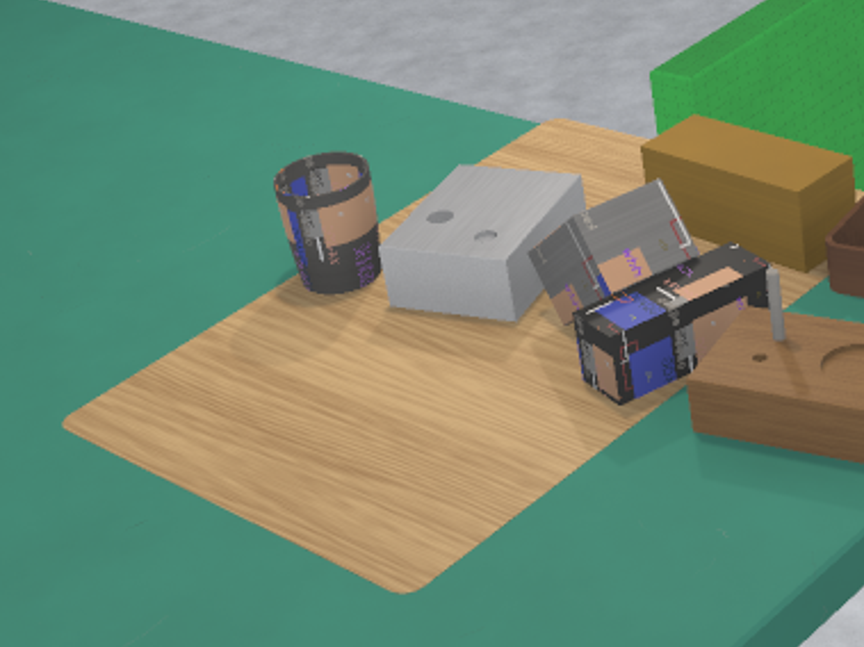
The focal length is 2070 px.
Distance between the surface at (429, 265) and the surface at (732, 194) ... 17 centimetres
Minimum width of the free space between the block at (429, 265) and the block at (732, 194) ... 4 centimetres
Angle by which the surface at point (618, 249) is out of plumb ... 38 deg
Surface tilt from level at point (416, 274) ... 90 deg
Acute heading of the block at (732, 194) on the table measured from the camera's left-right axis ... 48 deg
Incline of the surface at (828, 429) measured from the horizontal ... 90 deg
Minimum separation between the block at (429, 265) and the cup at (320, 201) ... 2 centimetres
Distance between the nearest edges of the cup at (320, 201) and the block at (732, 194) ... 16 centimetres
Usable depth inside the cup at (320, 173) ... 6 centimetres
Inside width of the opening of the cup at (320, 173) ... 5 centimetres
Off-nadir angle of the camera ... 60 deg
